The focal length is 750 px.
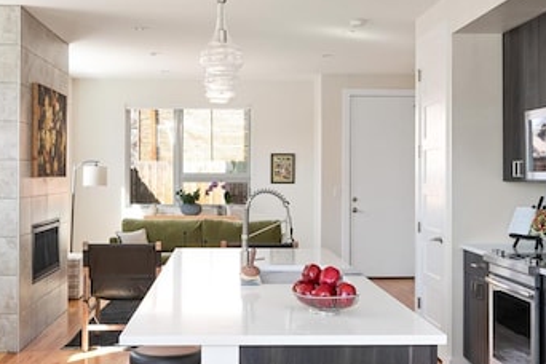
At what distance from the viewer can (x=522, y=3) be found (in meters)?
4.26

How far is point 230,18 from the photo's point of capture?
19.7 feet

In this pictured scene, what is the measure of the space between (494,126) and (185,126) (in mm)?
5541

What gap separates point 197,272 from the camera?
3.77 metres

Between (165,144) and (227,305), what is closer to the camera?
(227,305)

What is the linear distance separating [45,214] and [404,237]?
4.58 m

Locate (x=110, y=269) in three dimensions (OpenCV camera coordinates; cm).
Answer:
(-122, 65, 562)

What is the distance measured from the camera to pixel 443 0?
5.30 meters

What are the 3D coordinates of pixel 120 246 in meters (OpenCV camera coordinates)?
(-1.14, 0.48, 5.59)

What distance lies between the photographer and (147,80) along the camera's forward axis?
9886mm

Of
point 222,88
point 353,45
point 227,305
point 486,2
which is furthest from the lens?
point 353,45

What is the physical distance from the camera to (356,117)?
914 cm

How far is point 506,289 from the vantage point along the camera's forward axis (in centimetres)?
422

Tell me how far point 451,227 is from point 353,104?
4218 millimetres

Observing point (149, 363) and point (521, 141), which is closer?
point (149, 363)

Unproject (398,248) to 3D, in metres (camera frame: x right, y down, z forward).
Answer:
(1.53, 0.81, 9.21)

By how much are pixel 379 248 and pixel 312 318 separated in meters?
6.72

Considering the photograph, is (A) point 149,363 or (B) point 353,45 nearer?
(A) point 149,363

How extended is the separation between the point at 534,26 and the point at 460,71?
595 mm

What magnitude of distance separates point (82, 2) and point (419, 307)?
3.43 metres

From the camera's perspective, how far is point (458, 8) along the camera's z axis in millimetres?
4953

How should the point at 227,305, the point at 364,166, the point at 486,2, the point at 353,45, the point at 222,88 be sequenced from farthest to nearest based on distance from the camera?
the point at 364,166 → the point at 353,45 → the point at 486,2 → the point at 222,88 → the point at 227,305

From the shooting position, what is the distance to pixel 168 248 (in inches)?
352
